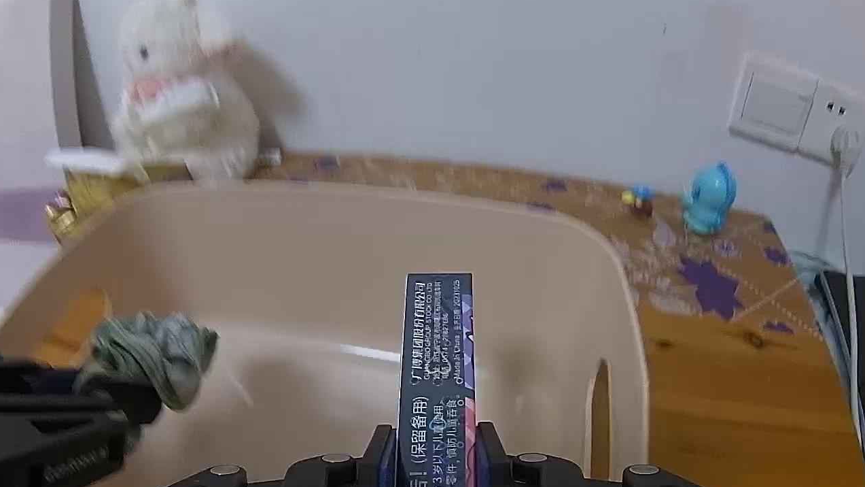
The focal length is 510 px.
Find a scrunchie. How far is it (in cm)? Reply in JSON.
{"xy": [156, 350], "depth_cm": 20.0}
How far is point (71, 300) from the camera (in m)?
0.24
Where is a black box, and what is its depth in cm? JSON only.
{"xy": [436, 432], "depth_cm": 12.8}
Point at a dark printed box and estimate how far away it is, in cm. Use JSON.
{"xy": [436, 388], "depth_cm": 13.7}
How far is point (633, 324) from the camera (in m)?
0.20
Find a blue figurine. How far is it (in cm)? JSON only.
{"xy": [707, 197], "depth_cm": 43.4}
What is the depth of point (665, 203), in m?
0.50
